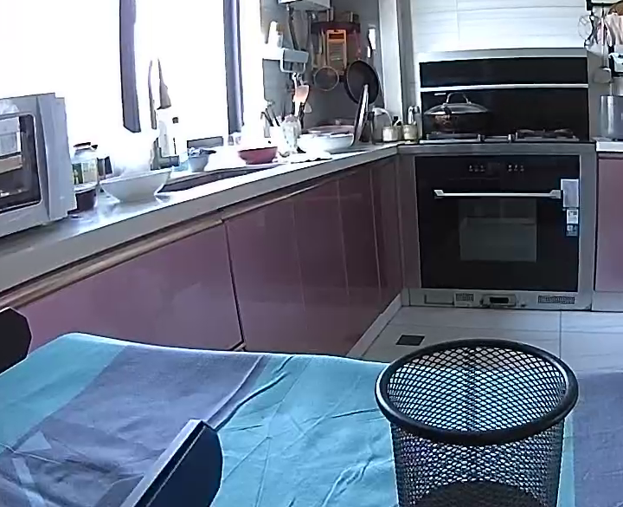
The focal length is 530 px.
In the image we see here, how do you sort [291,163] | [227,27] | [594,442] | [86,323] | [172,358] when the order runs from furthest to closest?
1. [227,27]
2. [291,163]
3. [86,323]
4. [172,358]
5. [594,442]

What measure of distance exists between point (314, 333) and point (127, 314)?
849 millimetres

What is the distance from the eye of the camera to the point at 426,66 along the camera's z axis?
2.700 m

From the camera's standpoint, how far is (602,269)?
2.150m

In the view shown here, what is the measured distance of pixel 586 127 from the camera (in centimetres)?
236.1

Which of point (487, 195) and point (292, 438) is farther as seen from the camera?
point (487, 195)

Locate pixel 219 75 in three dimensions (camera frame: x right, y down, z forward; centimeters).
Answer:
(-46.1, -82.5, 239.4)

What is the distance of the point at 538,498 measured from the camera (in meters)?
0.202

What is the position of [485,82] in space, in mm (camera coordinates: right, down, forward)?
(872, -899, 2557)

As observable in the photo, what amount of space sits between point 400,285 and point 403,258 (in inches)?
5.31

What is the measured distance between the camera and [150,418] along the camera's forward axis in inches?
16.28

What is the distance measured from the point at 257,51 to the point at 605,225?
179.5 centimetres

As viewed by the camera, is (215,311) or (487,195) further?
(487,195)

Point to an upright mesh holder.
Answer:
[475, 464]

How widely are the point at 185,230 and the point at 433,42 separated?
7.217ft

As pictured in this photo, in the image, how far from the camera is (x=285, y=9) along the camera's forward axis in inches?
98.74

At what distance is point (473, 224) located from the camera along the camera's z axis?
7.765 feet

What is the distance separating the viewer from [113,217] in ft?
3.200
